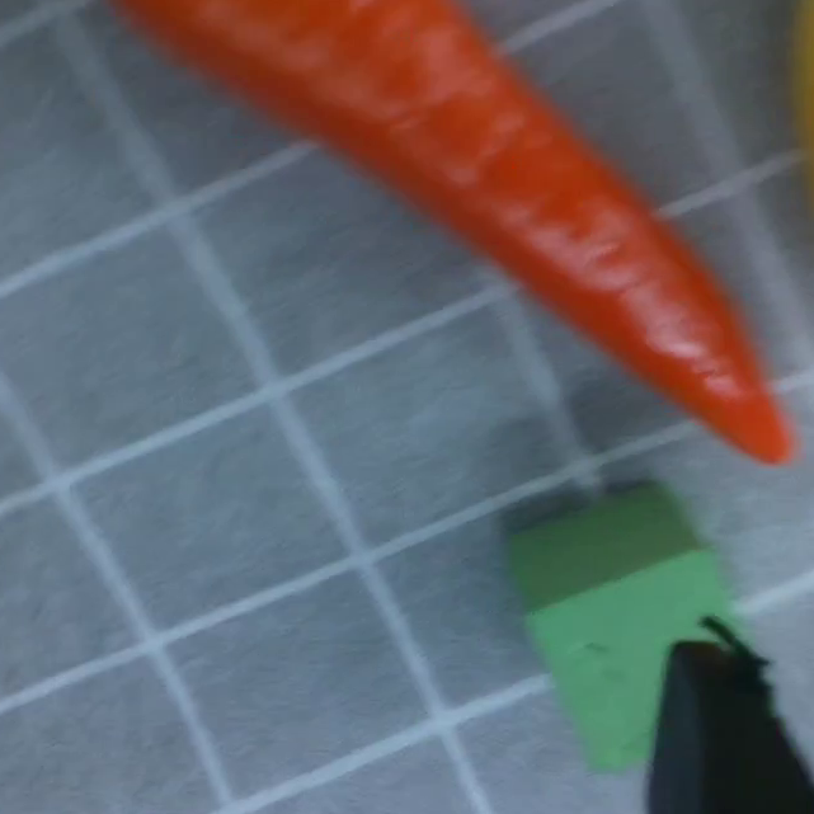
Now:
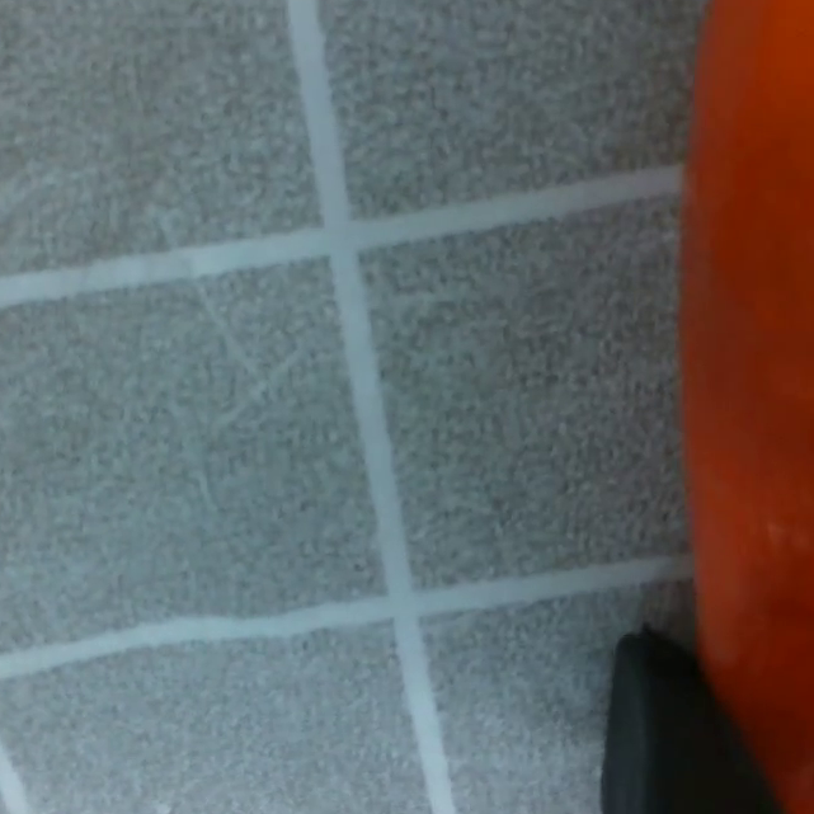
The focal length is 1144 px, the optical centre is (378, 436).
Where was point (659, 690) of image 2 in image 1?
on the gripper
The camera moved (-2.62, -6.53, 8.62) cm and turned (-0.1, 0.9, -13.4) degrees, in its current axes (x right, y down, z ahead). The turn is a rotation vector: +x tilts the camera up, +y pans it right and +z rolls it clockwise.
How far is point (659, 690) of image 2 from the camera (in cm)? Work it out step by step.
Match in image 1: it moves with the camera, so can't triangulate
Depth ≈ 10.4 cm
